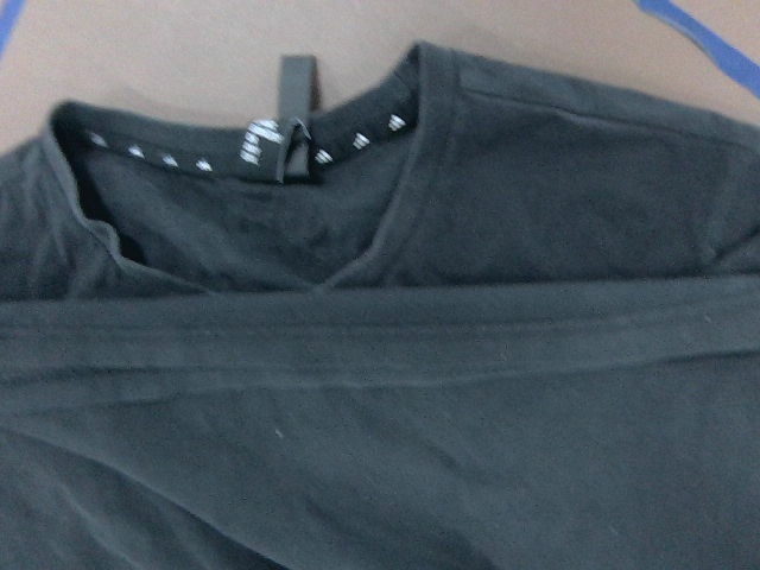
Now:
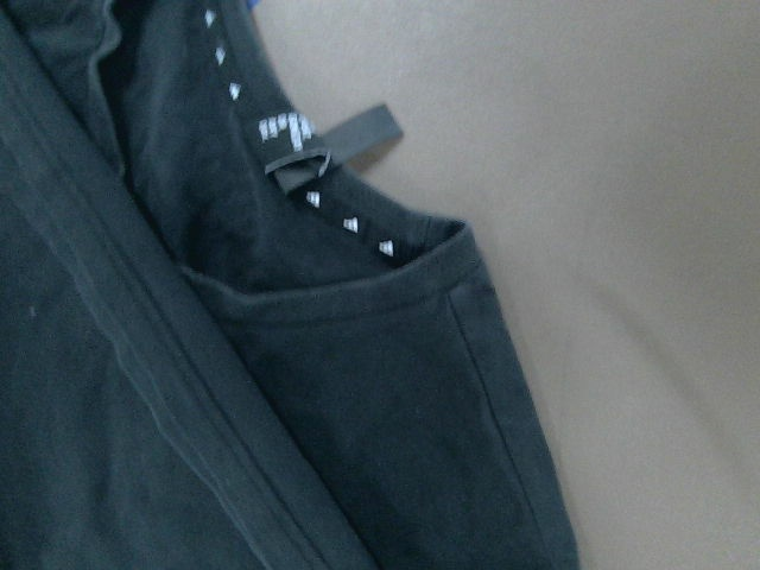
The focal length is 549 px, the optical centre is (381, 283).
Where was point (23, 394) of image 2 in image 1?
out of view
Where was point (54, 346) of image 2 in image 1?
out of view
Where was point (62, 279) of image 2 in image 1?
out of view
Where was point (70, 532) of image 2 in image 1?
out of view
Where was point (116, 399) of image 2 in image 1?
out of view
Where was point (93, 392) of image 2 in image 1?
out of view
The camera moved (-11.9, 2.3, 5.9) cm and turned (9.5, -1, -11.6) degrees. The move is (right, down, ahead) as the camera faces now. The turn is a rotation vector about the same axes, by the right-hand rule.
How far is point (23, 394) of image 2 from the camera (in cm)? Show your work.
Match in image 1: out of view, so can't triangulate
Estimated depth: about 26.6 cm
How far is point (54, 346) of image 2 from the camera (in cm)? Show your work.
Match in image 1: out of view, so can't triangulate
Estimated depth: about 26.5 cm
